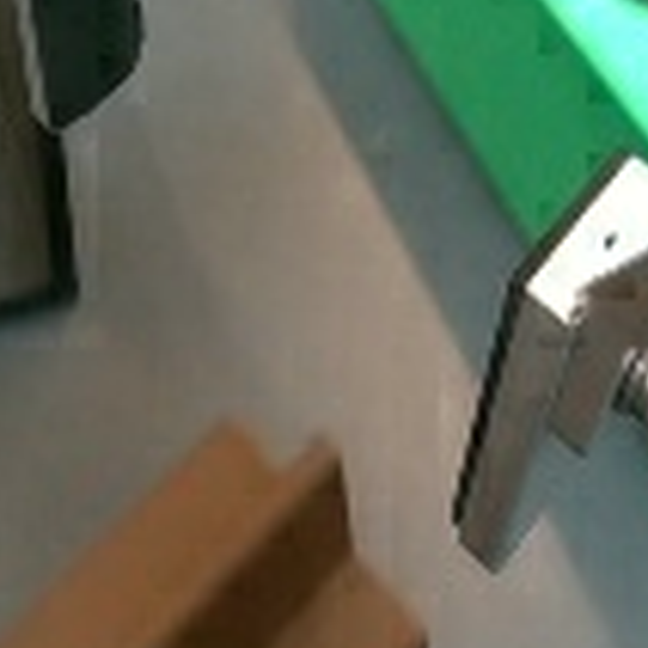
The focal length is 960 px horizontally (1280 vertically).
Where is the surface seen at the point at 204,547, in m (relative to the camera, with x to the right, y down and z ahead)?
(-0.022, 0.031, 0.173)

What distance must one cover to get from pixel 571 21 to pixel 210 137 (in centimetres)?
10.5

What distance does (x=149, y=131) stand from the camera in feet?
0.96

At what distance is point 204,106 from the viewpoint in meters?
0.30

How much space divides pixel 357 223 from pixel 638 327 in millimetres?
170

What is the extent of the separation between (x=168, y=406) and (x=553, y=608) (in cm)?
9.8

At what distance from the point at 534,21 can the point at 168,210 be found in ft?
0.34

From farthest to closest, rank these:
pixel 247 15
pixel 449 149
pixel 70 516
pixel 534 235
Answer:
pixel 247 15
pixel 449 149
pixel 534 235
pixel 70 516

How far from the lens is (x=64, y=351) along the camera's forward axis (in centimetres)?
24.1

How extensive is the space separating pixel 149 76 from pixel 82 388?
0.326ft

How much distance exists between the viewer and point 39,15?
16.1cm

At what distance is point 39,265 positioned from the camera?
246mm

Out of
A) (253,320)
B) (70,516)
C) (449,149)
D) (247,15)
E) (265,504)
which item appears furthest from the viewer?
(247,15)

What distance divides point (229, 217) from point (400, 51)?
8.4 cm

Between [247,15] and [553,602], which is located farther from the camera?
[247,15]

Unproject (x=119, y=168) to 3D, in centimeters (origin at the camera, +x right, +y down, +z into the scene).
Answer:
(-6.1, -3.4, 28.1)

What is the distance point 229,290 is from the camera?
258 mm

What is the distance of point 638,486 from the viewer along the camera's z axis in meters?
0.24

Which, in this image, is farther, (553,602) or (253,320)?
(253,320)

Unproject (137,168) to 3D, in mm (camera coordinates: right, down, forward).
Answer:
(-55, -34, 282)

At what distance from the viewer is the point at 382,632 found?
16.9cm

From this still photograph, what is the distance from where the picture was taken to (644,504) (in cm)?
23.4
